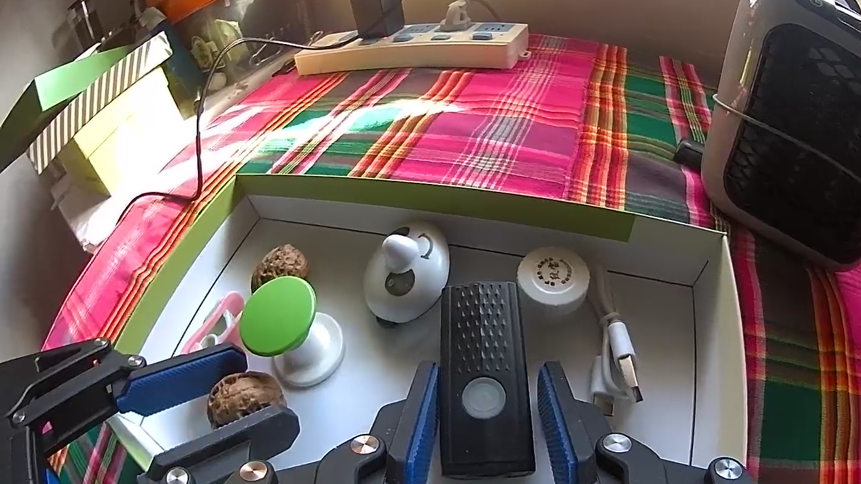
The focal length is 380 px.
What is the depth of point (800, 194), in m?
0.13
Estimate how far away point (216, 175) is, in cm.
23.7
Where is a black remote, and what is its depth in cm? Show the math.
Location: (485, 376)
Edges: (439, 382), (527, 377)
Span in the image = √((527 − 439)² + (382 − 377)²) = 88 px
Actual span ≈ 2.6 cm
Depth = focal length × actual span / span in the image = 380 × 2.6 / 88 = 11.2 cm
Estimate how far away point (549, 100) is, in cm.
25.5
